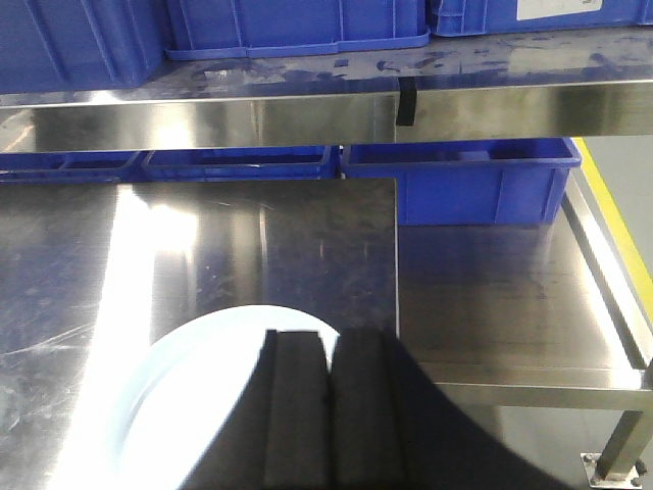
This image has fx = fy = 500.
Tell me the distance between the camera and point <119, 54>.
A. 58cm
B. 106cm
A
Checking: how far is point <342, 475> from my camera right now?
A. 28cm
B. 14cm
C. 4cm
D. 7cm
D
Which is nearest the camera out of point <27, 339> and point <470, 431>?
A. point <27, 339>
B. point <470, 431>
B
Camera-to-point <161, 428> range?
A. 21cm
B. 58cm
C. 35cm
D. 98cm
C
Straight-line distance, point <119, 54> to point <232, 15>?
A. 15cm
B. 21cm
C. 29cm
D. 41cm
A
From where this photo was taken, how far away is point <232, 15>?
A. 97cm
B. 63cm
C. 42cm
B
